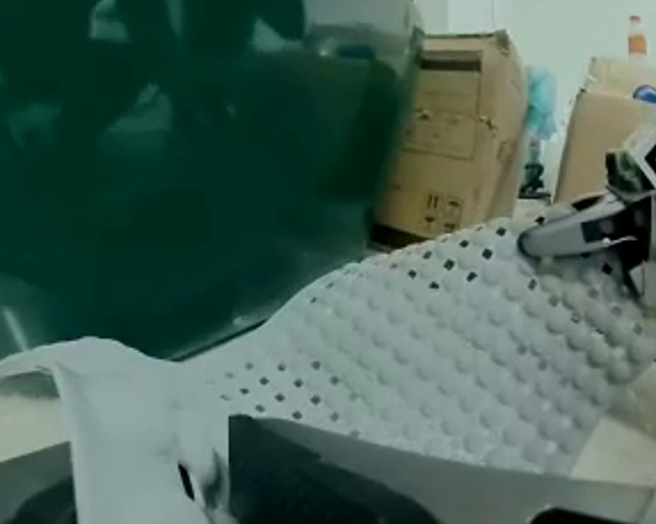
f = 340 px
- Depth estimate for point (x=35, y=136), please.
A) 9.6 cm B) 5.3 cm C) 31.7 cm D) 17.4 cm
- D)
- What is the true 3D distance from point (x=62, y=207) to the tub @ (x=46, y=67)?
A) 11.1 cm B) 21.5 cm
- A)
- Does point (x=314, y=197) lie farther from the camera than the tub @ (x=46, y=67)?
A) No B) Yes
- B)
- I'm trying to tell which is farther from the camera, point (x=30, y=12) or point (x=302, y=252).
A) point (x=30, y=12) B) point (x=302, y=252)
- B)
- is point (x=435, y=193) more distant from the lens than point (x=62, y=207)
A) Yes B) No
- A)
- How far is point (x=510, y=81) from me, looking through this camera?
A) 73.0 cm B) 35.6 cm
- A)
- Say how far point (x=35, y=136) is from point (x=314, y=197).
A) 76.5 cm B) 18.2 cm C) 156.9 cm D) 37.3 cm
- D)
